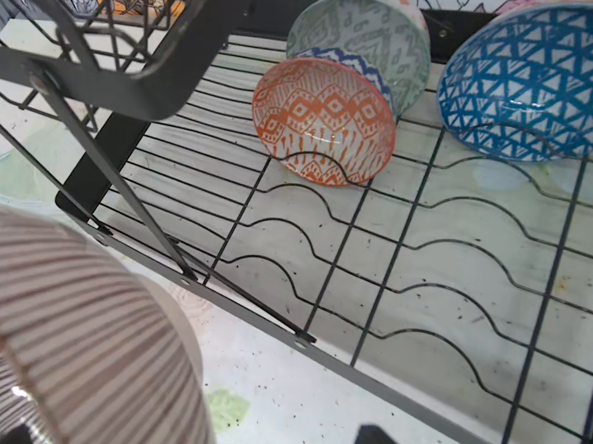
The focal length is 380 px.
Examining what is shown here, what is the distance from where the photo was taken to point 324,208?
344mm

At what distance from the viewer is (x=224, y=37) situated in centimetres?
12.0

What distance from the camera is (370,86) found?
0.891 ft

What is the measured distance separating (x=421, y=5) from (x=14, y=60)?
43.8 cm

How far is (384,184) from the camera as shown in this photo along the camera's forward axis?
0.345 meters

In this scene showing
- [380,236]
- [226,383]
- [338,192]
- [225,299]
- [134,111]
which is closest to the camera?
[134,111]

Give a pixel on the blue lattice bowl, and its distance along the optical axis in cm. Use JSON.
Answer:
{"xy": [549, 80], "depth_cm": 35.5}

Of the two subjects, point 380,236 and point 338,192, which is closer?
point 380,236

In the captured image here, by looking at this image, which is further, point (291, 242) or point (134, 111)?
point (291, 242)

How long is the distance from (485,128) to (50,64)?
0.344m

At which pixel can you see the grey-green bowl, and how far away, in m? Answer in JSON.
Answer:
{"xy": [365, 36], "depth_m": 0.374}

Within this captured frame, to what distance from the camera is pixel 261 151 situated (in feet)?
1.201

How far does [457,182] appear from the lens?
341mm

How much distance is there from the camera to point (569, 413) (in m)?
0.270

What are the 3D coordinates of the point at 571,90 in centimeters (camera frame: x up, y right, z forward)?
(9.1, 19.4, 35.0)

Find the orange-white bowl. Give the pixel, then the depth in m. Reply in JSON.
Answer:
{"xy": [323, 133], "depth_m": 0.370}

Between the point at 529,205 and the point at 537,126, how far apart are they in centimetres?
7.1

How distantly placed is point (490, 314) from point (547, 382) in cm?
4.5

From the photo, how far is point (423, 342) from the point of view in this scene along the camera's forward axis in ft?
0.961

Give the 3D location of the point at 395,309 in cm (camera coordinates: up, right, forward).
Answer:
(-6.1, 6.6, 30.2)
